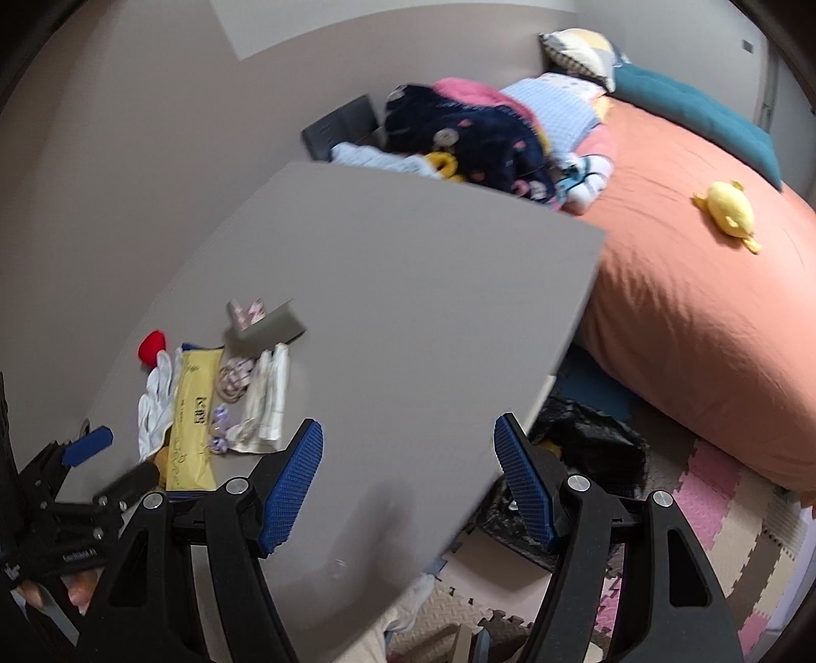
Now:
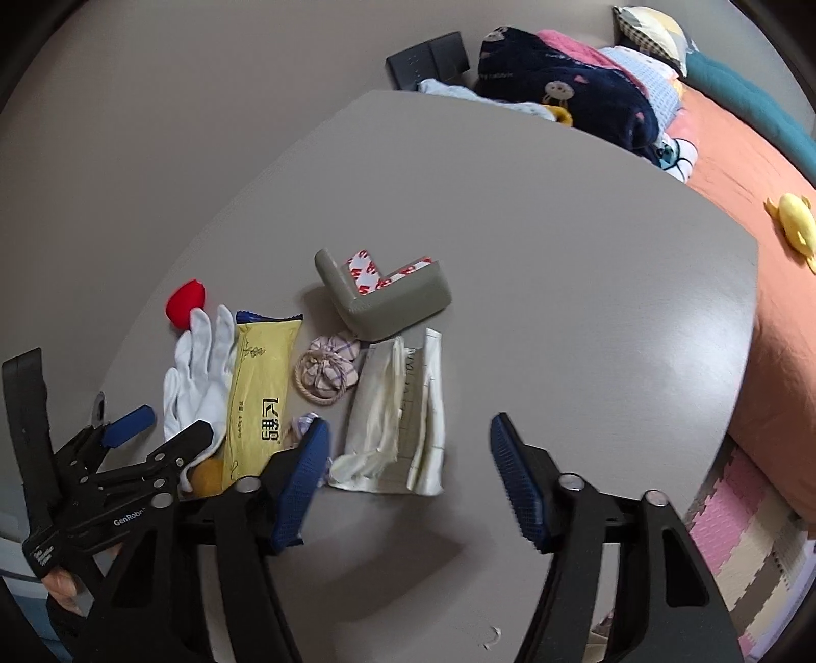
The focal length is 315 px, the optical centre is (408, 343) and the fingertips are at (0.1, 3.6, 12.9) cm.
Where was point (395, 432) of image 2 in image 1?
[260, 407]
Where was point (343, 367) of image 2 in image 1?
[241, 374]
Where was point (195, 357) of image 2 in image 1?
[161, 386]
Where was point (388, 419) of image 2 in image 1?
[258, 401]
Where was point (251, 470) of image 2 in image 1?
[187, 443]
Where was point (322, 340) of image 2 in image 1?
[232, 360]
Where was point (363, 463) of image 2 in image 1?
[242, 427]
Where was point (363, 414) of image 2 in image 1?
[246, 401]
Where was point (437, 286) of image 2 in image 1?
[288, 318]
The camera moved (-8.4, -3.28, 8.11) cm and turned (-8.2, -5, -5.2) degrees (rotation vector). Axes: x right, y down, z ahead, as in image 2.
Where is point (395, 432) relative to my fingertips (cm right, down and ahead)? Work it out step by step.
Match in image 1: (260, 407)
Lens distortion: too large to triangulate
Depth ≈ 13.5 cm
Right of the camera ≈ -0.6 cm
Down from the camera ≈ 4.0 cm
Offset = (right, down, depth) - fingertips = (-0.6, 4.0, 13.5) - (0.1, 3.6, 12.9) = (-0.7, 0.4, 0.6) cm
Would closing now pinch that exact spot? yes
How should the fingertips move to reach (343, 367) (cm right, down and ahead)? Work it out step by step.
Match in image 1: (241, 374)
Lens distortion: too large to triangulate
Depth ≈ 16.8 cm
Right of the camera = (x - centre x) × depth / focal length = (343 - 408) × 16.8 / 315 = -3.5 cm
Down from the camera = (y - centre y) × depth / focal length = (367 - 343) × 16.8 / 315 = 1.3 cm
Offset = (right, down, depth) - fingertips = (-3.5, 1.3, 16.8) - (0.1, 3.6, 12.9) = (-3.6, -2.3, 3.9) cm
Would closing now pinch that exact spot? no
